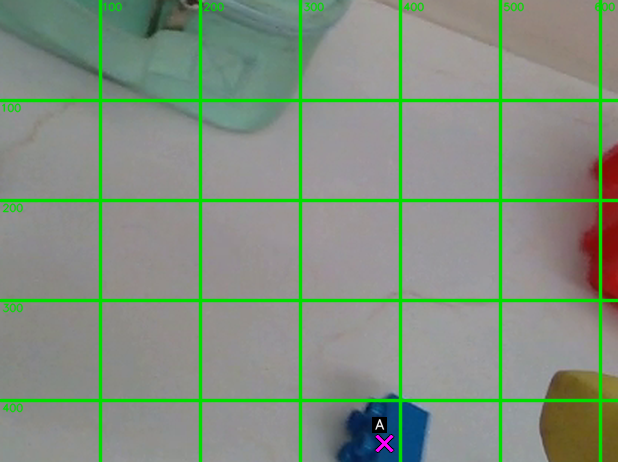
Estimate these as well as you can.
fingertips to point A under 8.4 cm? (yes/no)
no
